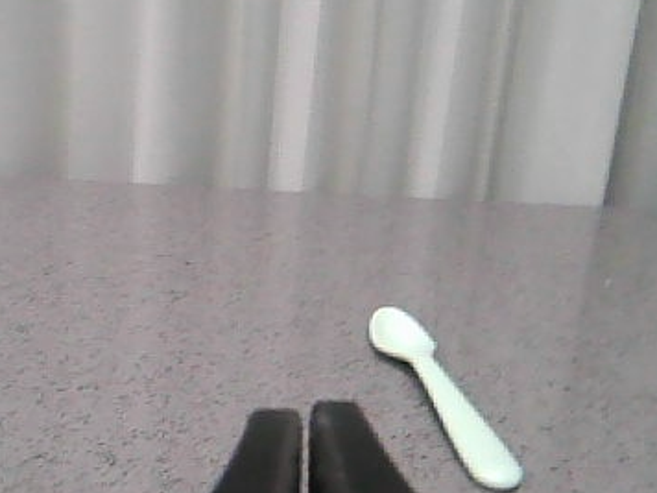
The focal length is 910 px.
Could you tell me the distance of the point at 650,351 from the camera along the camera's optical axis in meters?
0.54

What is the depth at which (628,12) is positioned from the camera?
2.602ft

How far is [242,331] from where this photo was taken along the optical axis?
505 mm

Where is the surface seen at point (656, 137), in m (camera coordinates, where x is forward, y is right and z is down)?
(0.872, 0.306, -0.102)

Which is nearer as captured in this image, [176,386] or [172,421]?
[172,421]

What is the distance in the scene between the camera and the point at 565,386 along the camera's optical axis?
48.2 cm

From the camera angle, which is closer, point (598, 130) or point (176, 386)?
point (176, 386)

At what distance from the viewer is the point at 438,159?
0.82 m

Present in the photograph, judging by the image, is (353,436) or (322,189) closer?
(353,436)

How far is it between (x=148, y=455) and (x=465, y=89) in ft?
1.73

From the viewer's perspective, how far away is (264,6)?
78.0 centimetres

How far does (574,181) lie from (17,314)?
0.54 m

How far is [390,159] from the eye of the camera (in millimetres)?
841

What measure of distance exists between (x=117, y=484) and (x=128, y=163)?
1.541ft

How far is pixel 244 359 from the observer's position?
1.546 ft

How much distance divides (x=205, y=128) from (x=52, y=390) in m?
0.42

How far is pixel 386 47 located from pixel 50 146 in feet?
1.01

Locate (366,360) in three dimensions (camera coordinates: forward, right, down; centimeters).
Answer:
(48.4, 2.0, 6.0)

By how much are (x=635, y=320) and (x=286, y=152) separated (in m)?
0.34

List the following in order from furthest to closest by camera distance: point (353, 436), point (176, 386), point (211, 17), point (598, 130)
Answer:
point (598, 130)
point (211, 17)
point (176, 386)
point (353, 436)

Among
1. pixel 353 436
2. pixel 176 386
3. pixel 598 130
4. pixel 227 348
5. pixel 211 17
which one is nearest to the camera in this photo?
pixel 353 436

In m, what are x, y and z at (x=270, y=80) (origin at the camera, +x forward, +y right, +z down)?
(0.795, -0.051, -0.145)

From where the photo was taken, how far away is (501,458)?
39.3 centimetres
